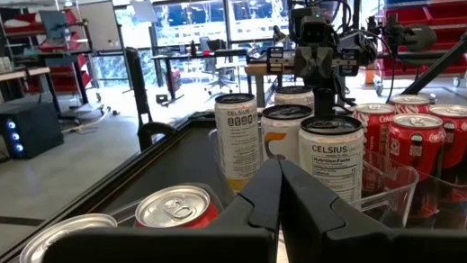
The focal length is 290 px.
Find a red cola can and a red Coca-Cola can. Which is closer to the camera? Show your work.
Red cola can: at (416, 138), depth ≈ 35.2 cm
Red Coca-Cola can: at (178, 206), depth ≈ 24.3 cm
Depths: 24.3 < 35.2
Answer: red Coca-Cola can
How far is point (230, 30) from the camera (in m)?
4.27
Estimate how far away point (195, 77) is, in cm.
413.7
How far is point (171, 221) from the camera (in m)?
0.23
